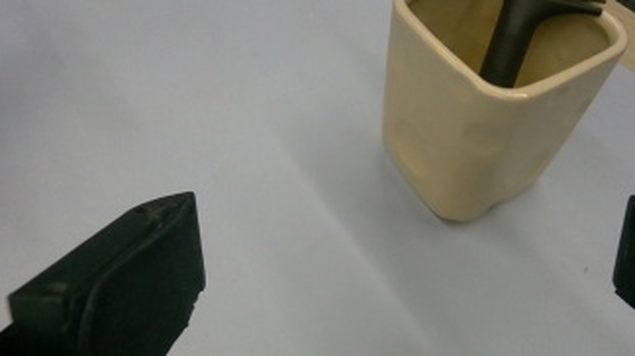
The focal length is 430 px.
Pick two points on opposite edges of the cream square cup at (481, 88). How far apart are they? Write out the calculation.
Real size ≈ 10.0 cm
Endpoints: (391, 31), (563, 140)
Apparent size = sqrt((563 - 391)^2 + (140 - 31)^2) = 204 px
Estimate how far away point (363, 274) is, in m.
0.232
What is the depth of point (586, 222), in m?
0.251
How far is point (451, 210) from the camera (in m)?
0.231
